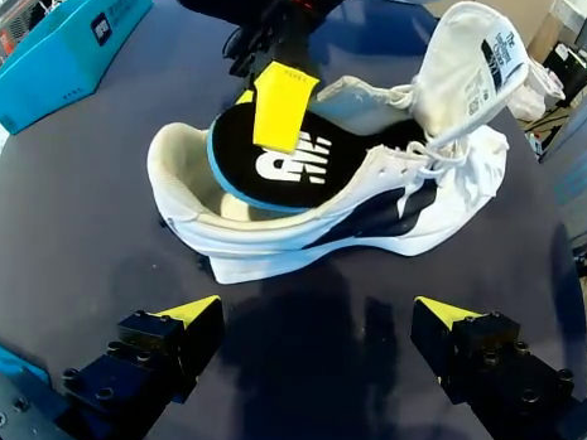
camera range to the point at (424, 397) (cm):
16.2
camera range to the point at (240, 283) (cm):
20.6
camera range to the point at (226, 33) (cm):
34.1
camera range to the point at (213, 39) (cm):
33.6
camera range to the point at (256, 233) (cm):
13.4
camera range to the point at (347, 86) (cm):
13.2
